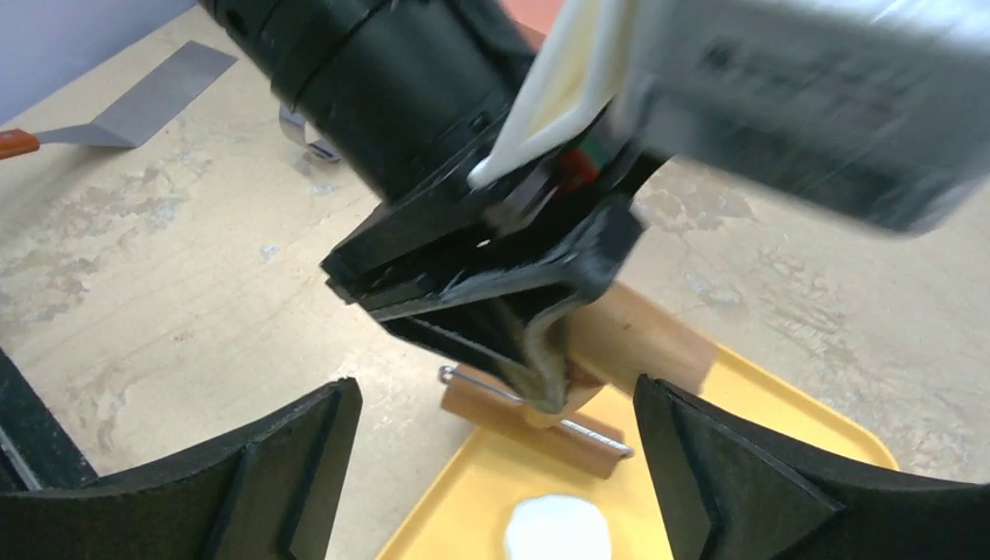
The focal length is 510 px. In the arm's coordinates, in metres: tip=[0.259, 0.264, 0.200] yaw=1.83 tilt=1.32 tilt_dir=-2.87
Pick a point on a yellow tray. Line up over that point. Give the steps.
Yellow tray: pixel (496, 473)
Spot straight below the gripper: (497, 376)
Gap right in the picture ~ -0.017 m
Gap up in the picture ~ 0.002 m
Picture right, in the arm's axes = (cos(yaw), sin(yaw)) = (cos(1.83), sin(1.83)) = (-0.256, 0.967)
Picture up, in the arm's axes = (-sin(yaw), cos(yaw)) = (-0.967, -0.256)
Move = gap right * picture right + gap up * picture up = -0.017 * (-0.256, 0.967) + 0.002 * (-0.967, -0.256) = (0.002, -0.017) m
Target = tip + move = (0.259, 0.264) + (0.002, -0.017) = (0.261, 0.247) m
Length of the move = sqrt(0.002**2 + (-0.017)**2) = 0.017 m
Already lined up (within 0.02 m)? 0.017 < 0.02, so yes
